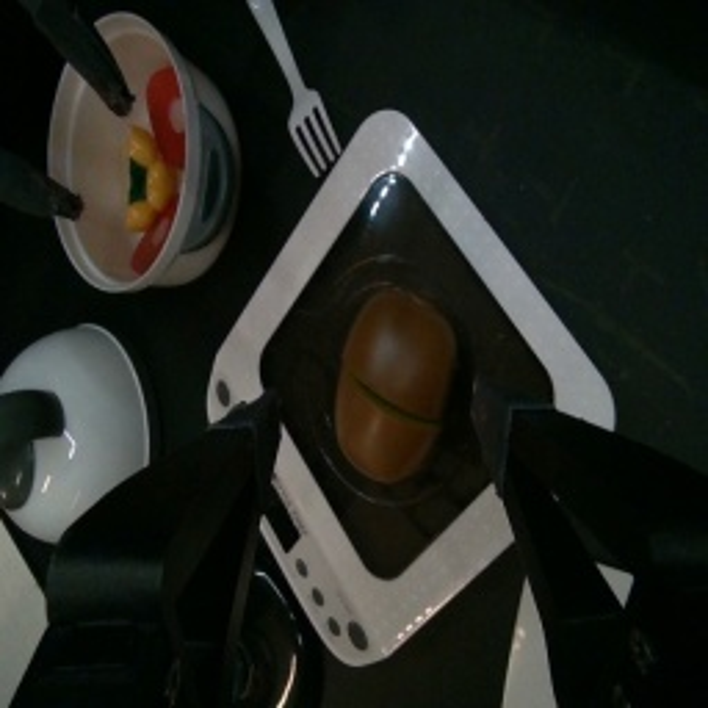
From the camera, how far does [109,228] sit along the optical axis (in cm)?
29.2

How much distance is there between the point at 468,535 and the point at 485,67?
187 millimetres

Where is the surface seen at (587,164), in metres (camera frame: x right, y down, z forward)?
(0.113, -0.069, 0.211)

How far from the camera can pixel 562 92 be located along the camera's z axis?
0.21 metres

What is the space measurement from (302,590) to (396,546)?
0.07 metres

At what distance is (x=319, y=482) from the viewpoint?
271mm

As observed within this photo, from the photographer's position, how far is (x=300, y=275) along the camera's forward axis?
269mm

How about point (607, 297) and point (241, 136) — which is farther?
point (241, 136)

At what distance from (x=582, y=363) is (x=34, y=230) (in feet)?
1.45

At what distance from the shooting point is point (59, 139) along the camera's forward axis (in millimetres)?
286

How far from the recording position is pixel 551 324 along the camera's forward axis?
0.21 metres

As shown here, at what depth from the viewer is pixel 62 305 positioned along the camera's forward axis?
14.65 inches

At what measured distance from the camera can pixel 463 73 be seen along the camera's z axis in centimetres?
23.4

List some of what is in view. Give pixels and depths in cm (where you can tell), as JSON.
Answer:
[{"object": "white tray", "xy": [468, 264], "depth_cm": 23.0}, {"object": "white fork", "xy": [294, 92]}]

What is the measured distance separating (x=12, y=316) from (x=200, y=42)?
272 millimetres

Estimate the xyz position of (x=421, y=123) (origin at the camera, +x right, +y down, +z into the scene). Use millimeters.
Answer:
(37, -96, 243)
